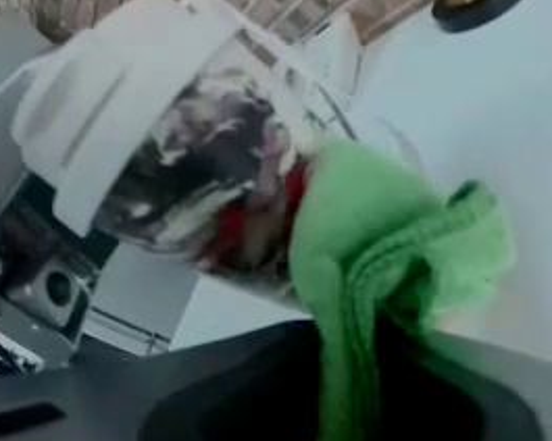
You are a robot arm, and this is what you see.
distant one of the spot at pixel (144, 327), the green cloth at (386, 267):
spot at pixel (144, 327)
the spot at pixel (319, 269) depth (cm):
10.1
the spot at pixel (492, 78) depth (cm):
20.4
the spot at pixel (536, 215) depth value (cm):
13.7
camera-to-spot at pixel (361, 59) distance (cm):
45.1
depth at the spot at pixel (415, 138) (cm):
25.6
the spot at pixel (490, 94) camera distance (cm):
20.0
